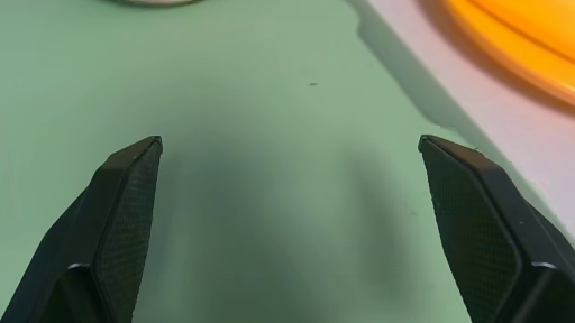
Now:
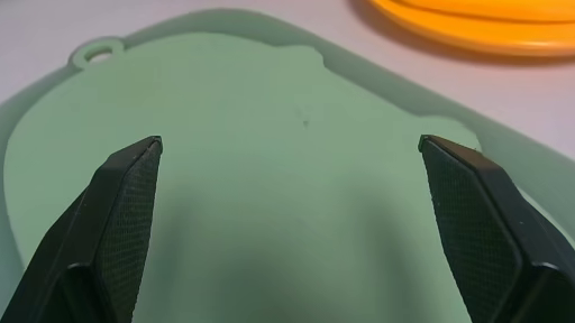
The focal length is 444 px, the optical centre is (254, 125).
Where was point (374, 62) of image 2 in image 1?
[408, 46]
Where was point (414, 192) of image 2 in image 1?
[391, 196]
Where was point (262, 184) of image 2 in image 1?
[244, 129]
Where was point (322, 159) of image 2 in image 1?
[314, 127]
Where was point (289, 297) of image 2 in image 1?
[225, 251]
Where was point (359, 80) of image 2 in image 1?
[386, 59]
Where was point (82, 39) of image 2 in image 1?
out of view
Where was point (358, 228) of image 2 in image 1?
[321, 210]
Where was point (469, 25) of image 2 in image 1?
[523, 45]
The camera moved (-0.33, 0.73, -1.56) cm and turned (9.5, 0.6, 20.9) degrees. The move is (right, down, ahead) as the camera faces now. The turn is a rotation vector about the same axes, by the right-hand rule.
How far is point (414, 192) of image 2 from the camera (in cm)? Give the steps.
Same point in image 1: (391, 196)
Lens distortion: small
Without the rotation = (391, 196) rotated by (-9.5, -0.6, -20.9) degrees = (420, 217)
Parallax in y = 217 - 192 = 25 px
Pixels from centre = 217 - 125 = 92 px
Depth = (focal length · move down - pixels from centre · move ahead) / parallax = (444 · 0.73 - 92 · (-1.56)) / 25 = (324.12 - (-143.52)) / 25 = 467.64 / 25 = 18.7 cm
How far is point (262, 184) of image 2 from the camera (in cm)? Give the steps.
Same point in image 1: (244, 129)
Lens distortion: small
Without the rotation = (244, 129) rotated by (-9.5, -0.6, -20.9) degrees = (255, 206)
Parallax in y = 206 - 184 = 22 px
Pixels from centre = 206 - 125 = 81 px
Depth = (focal length · move down - pixels from centre · move ahead) / parallax = (444 · 0.73 - 81 · (-1.56)) / 22 = (324.12 - (-126.36)) / 22 = 450.48 / 22 = 20.5 cm
